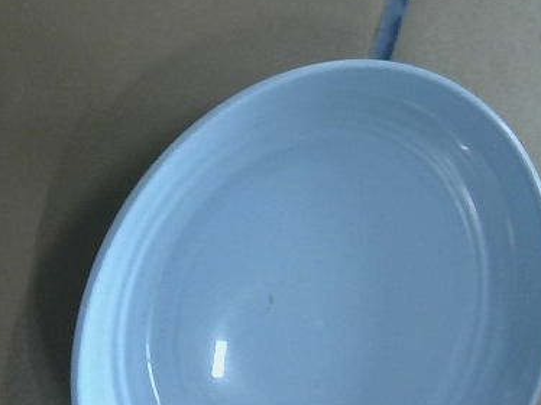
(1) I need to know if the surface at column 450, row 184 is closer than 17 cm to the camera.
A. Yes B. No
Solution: B
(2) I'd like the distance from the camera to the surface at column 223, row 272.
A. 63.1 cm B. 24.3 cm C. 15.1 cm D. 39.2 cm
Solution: B
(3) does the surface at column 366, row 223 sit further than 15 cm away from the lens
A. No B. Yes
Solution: B
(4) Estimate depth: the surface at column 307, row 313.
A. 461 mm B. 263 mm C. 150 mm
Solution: B
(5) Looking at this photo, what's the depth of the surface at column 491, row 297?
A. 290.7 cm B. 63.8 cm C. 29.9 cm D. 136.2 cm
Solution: C
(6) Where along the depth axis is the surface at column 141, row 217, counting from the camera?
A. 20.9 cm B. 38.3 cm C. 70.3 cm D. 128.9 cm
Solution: A
